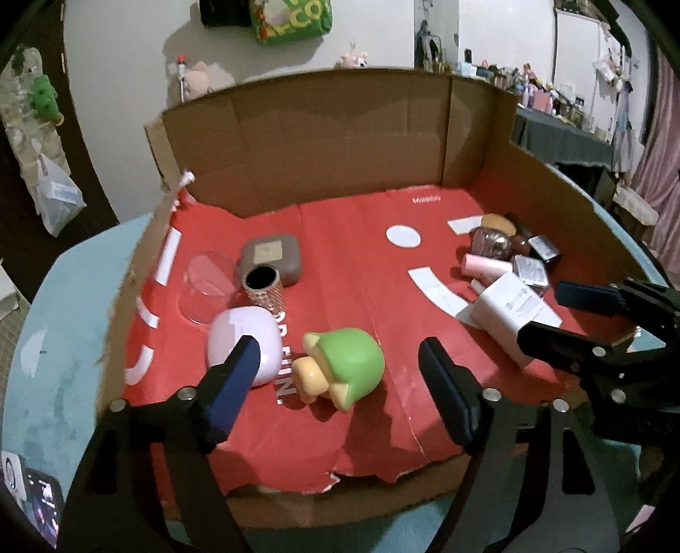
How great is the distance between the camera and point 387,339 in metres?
0.161

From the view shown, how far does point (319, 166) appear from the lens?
248 millimetres

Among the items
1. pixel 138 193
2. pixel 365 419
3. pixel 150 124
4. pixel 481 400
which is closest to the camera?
pixel 481 400

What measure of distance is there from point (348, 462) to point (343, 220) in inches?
8.06

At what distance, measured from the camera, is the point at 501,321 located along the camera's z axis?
14.1cm

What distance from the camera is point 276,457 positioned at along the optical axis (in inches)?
4.45

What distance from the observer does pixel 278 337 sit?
0.145 metres

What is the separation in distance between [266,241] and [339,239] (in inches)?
2.55

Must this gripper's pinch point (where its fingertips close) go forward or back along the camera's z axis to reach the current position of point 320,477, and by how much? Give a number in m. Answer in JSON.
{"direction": "back", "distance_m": 0.033}

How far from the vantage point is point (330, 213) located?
0.258 m

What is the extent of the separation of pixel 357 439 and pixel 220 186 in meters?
0.244

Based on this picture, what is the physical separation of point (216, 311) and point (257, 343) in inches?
3.22

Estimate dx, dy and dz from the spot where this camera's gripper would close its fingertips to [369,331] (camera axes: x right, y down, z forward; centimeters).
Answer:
(2.1, 0.3, 3.5)

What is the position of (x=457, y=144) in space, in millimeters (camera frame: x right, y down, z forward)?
(137, -146, 253)

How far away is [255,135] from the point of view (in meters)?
0.210

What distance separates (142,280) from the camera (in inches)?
5.18

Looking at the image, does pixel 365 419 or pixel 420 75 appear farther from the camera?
pixel 420 75

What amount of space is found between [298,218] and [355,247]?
71 millimetres

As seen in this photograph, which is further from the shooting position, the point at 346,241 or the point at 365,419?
the point at 346,241

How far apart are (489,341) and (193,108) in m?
0.301

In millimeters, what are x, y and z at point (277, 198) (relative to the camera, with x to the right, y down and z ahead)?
(-63, -76, 261)

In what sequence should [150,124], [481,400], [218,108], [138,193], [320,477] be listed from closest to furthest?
1. [481,400]
2. [320,477]
3. [150,124]
4. [218,108]
5. [138,193]

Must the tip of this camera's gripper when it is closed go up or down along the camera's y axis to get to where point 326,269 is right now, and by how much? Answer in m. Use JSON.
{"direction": "up", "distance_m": 0.037}

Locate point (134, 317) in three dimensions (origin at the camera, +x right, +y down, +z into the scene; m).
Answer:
(-0.118, 0.026, 0.117)

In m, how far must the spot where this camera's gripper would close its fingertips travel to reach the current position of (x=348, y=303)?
0.054

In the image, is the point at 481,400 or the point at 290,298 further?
the point at 290,298

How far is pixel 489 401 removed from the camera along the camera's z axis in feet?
0.210
